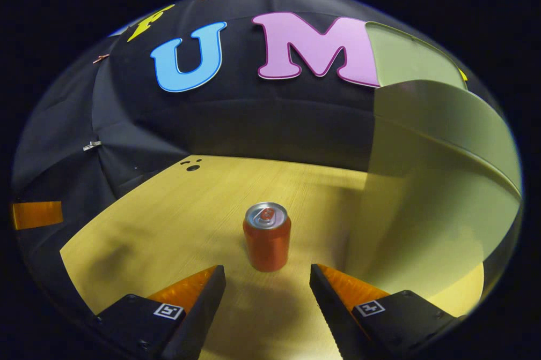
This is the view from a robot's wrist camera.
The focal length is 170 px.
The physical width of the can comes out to six centimetres.
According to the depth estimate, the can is twenty centimetres from the camera.
